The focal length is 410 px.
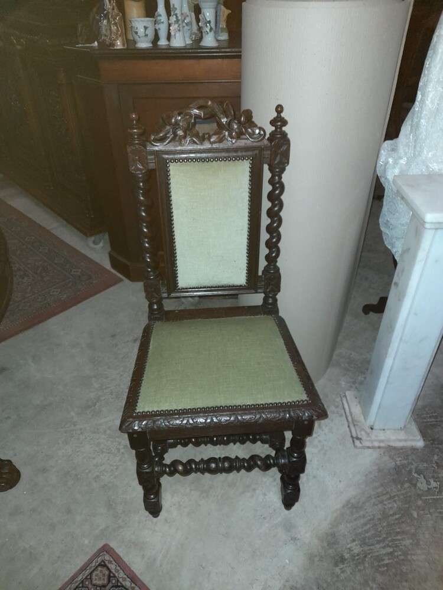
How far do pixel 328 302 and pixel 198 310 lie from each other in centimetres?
55

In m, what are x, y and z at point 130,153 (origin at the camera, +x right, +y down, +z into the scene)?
(-0.27, -0.42, 1.21)

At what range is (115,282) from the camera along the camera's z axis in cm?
269

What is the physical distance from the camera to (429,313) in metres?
1.34

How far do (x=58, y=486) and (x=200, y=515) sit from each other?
22.2 inches

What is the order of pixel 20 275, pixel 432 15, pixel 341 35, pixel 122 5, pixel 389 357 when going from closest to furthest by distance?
pixel 341 35 → pixel 389 357 → pixel 122 5 → pixel 20 275 → pixel 432 15

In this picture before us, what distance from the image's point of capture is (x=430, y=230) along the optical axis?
117 cm

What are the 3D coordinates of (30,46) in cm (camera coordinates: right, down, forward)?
(-118, -153, 254)

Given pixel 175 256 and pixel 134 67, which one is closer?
pixel 175 256

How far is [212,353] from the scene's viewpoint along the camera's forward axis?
4.33 ft

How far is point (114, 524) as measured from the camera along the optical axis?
1.49 metres

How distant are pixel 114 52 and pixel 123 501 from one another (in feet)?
6.28

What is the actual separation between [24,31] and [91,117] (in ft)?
3.04

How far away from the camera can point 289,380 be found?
4.05 ft

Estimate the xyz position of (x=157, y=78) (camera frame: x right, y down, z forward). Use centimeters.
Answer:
(-30, -103, 196)

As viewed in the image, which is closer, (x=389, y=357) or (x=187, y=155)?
(x=187, y=155)

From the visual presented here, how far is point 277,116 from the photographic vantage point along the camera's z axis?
1.21 meters

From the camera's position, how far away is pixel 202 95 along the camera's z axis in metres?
2.00

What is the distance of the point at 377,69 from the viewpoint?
4.12ft

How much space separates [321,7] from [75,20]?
5.92 feet

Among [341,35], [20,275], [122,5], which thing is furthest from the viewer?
[20,275]

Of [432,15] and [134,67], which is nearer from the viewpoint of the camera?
[134,67]

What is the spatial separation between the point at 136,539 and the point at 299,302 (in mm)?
1053
